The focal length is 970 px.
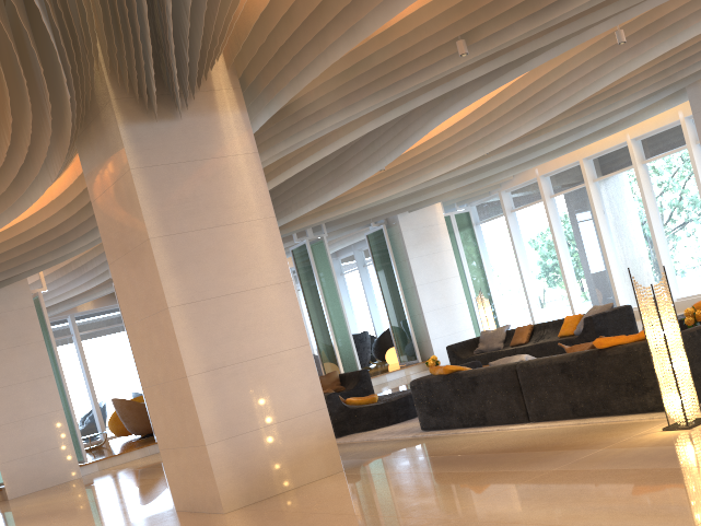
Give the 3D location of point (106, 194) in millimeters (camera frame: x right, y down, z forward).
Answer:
(-2264, -631, 9382)

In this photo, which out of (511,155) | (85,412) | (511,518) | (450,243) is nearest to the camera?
(511,518)

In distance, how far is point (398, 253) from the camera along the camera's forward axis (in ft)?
71.9

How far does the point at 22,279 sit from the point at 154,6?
34.2ft

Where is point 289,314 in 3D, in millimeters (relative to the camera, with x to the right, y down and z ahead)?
(-572, 487, 9203)

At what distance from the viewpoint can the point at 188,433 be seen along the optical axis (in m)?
8.86

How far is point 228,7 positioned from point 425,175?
32.7 ft

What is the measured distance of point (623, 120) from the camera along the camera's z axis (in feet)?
55.1

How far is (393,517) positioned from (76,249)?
10405 millimetres

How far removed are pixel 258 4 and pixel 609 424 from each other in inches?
173

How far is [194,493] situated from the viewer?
9.06 m

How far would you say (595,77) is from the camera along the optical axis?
12.5 metres

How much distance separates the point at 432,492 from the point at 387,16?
3631mm

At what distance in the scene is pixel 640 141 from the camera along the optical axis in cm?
1886

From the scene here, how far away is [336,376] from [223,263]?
8.17 m

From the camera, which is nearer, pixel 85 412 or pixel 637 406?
pixel 637 406

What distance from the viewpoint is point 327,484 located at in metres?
8.56

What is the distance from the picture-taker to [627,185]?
63.4 ft

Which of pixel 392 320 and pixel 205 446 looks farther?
pixel 392 320

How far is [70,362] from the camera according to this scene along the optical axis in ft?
82.9

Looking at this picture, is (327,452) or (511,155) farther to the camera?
(511,155)

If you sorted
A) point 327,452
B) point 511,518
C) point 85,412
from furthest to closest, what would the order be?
point 85,412 → point 327,452 → point 511,518

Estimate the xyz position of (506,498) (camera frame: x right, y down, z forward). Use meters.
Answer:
(0.98, 1.47, 5.95)
